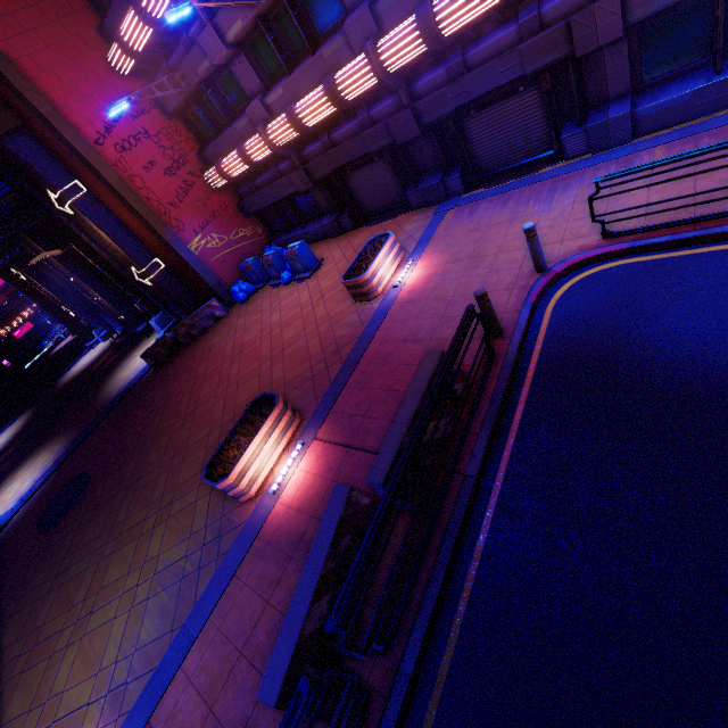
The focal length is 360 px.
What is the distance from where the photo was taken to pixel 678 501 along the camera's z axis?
161 inches

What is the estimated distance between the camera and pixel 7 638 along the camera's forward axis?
28.8ft

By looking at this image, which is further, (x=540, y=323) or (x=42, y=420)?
(x=42, y=420)

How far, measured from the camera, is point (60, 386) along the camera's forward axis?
1029 inches

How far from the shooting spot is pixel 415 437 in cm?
477

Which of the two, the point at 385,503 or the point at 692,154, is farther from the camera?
the point at 692,154

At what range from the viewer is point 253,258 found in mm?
16250

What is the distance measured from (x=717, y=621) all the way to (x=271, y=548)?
230 inches

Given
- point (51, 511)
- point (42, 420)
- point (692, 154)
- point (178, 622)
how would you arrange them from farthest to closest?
point (42, 420) → point (51, 511) → point (178, 622) → point (692, 154)

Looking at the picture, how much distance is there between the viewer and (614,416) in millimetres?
5047

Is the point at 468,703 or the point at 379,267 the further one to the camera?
the point at 379,267

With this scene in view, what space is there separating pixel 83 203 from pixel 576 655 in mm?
19842

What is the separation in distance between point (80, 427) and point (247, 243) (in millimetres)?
11698

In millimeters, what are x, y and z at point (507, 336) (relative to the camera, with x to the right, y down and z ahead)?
(2695, -522, 6816)

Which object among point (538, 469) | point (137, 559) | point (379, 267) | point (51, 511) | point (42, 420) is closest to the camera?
point (538, 469)

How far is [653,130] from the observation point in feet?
28.3

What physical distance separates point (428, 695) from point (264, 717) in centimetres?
222

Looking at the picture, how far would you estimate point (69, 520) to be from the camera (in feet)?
36.9

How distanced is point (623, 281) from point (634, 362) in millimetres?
1907

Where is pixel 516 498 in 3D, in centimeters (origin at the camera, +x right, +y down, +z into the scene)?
(210, 185, 501)

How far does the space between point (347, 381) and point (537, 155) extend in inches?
345

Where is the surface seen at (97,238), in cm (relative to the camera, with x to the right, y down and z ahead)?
(-1208, -569, 1648)

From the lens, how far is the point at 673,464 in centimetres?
434
